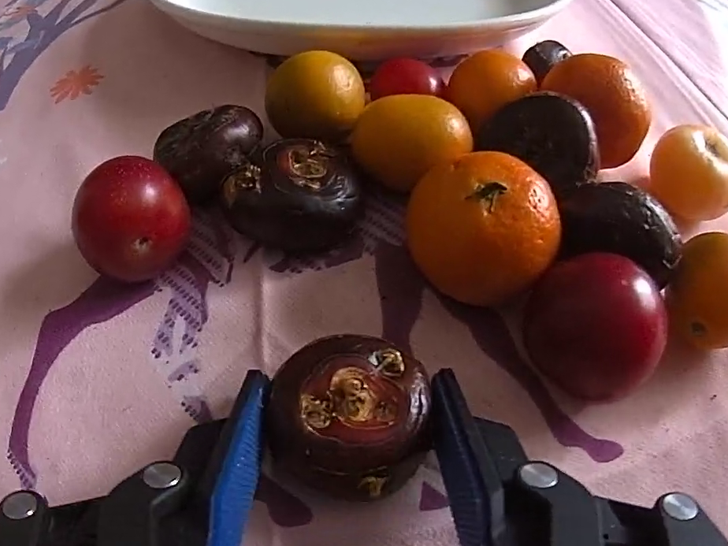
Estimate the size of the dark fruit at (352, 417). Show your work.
True span: about 3.7 cm
Edge pixels: (266, 417), (426, 417)
Span in the image = 426 - 266 = 160 px
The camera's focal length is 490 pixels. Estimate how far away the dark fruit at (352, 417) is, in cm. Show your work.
Distance from the camera = focal length * true span / span in the image = 490 * 3.7 / 160 = 11.3 cm
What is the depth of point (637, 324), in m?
0.10
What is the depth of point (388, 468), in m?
0.10
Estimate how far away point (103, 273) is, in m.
0.14
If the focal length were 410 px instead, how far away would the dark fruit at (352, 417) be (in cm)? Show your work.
Distance from the camera = focal length * true span / span in the image = 410 * 3.7 / 160 = 9.5 cm
